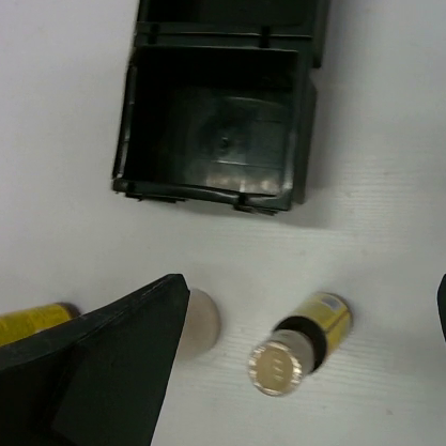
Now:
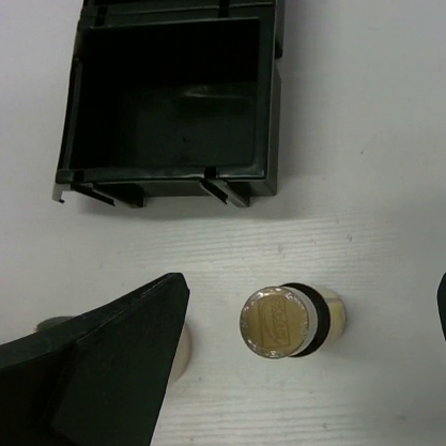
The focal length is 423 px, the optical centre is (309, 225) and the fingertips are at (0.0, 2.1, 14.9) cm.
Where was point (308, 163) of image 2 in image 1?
[336, 175]
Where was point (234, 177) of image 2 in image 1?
[262, 206]
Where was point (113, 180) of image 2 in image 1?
[160, 193]
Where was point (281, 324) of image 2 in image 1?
[278, 373]
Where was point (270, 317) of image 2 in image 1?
[270, 367]
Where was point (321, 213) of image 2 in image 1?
[342, 226]
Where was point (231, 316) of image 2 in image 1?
[254, 306]
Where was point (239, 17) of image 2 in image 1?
[278, 49]
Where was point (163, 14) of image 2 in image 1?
[209, 38]
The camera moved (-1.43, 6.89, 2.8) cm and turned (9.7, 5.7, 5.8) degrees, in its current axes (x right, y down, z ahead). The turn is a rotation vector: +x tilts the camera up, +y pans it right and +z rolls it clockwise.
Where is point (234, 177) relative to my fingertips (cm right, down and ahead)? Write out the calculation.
Same point in image 1: (262, 206)
Lens distortion: small
Corrected for the turn = (262, 206) rotated by (-9.7, -5.7, -5.8) degrees = (220, 285)
Parallax in y = 285 - 177 = 108 px
Pixels from centre = 285 - 225 = 60 px
Depth = (focal length · move down - pixels from centre · move ahead) / parallax = (423 · 6.89 - 60 · 2.8) / 108 = (2914.47 - 168) / 108 = 2746.47 / 108 = 25.4 cm
Right of the camera = (x - centre x) · depth / focal length = (234 - 309) · 25.4 / 423 = -4.5 cm
Down from the camera = (y - centre y) · depth / focal length = (177 - 225) · 25.4 / 423 = -2.9 cm
From the fingertips = (right, down, depth) - fingertips = (-4.5, -2.9, 25.4) - (0.0, 2.1, 14.9) = (-4.5, -5.0, 10.5) cm
Between the fingers? no
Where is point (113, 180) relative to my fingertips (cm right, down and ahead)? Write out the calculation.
Same point in image 1: (160, 193)
Lens distortion: small
Corrected for the turn = (160, 193) rotated by (-9.7, -5.7, -5.8) degrees = (111, 283)
Parallax in y = 283 - 180 = 103 px
Pixels from centre = 283 - 225 = 58 px
Depth = (focal length · move down - pixels from centre · move ahead) / parallax = (423 · 6.89 - 58 · 2.8) / 103 = (2914.47 - 162.4) / 103 = 2752.07 / 103 = 26.7 cm
Right of the camera = (x - centre x) · depth / focal length = (113 - 309) · 26.7 / 423 = -12.4 cm
Down from the camera = (y - centre y) · depth / focal length = (180 - 225) · 26.7 / 423 = -2.8 cm
From the fingertips = (right, down, depth) - fingertips = (-12.4, -2.8, 26.7) - (0.0, 2.1, 14.9) = (-12.4, -4.9, 11.8) cm
Between the fingers? no
